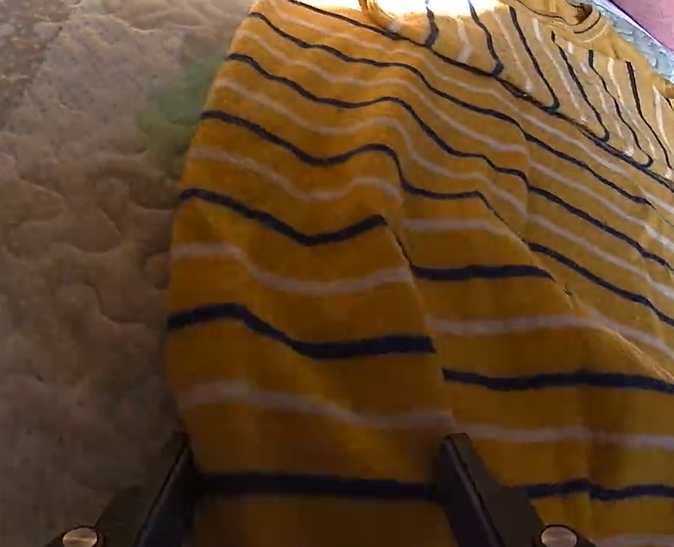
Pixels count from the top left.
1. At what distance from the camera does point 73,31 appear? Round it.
18 centimetres
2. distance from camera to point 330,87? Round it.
21 centimetres
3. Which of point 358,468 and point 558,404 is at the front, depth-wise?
Point 358,468
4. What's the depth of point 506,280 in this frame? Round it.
16 centimetres
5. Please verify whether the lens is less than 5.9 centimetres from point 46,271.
Nope
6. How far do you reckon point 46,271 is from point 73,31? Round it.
14 centimetres
